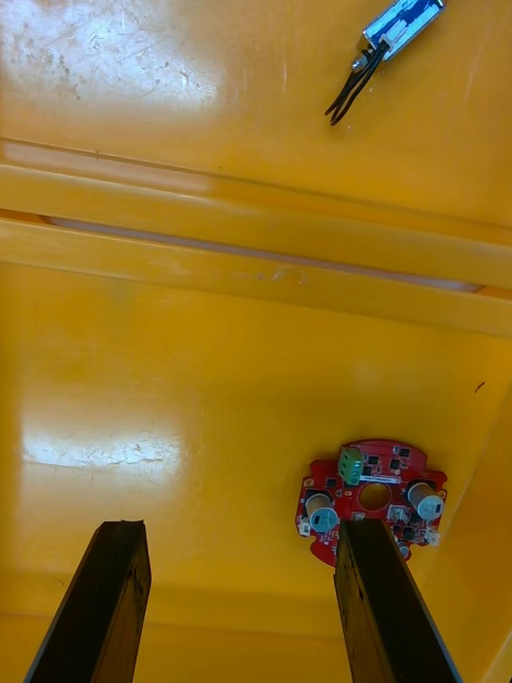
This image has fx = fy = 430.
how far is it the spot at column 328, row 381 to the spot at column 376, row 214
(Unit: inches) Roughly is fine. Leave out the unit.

4

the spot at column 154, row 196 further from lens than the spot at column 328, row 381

No.

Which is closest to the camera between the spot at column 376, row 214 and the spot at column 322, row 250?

spot at column 322, row 250

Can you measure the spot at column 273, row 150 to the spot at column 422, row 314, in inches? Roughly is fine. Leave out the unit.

4

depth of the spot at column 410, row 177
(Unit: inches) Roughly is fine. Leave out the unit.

8

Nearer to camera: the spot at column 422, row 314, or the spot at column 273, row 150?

spot at column 422, row 314

